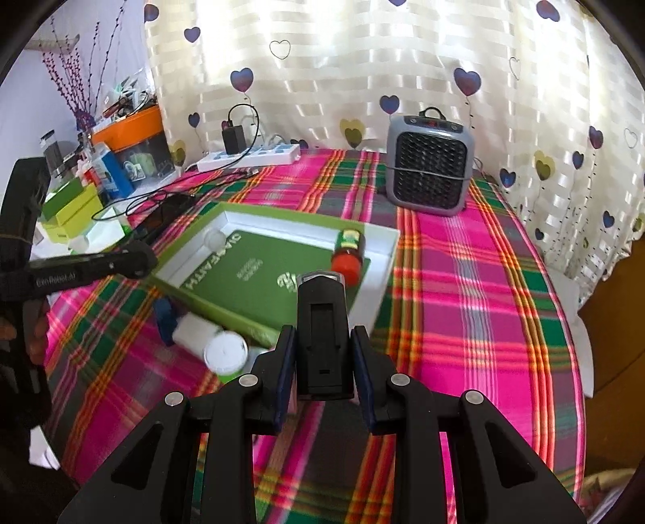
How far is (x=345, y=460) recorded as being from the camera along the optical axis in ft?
0.43

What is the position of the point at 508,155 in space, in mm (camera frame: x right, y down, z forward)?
(412, -252, 382)

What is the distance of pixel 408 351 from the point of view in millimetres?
185

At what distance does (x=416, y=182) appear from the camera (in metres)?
0.29

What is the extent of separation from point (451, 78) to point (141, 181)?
0.82 metres

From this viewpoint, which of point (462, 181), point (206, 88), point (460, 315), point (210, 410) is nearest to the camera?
point (210, 410)

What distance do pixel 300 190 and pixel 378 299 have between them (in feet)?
0.80

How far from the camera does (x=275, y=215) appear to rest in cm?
29.3

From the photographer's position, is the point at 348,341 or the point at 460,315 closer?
the point at 348,341

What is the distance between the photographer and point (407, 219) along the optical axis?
0.31 m

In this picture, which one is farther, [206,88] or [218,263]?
[206,88]

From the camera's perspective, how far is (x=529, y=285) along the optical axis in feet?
0.71

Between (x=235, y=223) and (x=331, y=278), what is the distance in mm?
243

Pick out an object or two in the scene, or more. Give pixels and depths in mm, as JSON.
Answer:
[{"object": "black stapler", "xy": [321, 323], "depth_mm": 116}, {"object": "red-capped bottle", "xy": [349, 254], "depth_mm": 227}, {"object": "plaid worktop", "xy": [463, 282], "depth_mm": 230}]

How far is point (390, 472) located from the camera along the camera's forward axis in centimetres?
12.0

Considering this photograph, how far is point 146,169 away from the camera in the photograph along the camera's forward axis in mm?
508

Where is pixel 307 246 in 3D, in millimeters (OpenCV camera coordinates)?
(-15, -28, 284)

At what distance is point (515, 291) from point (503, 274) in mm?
27
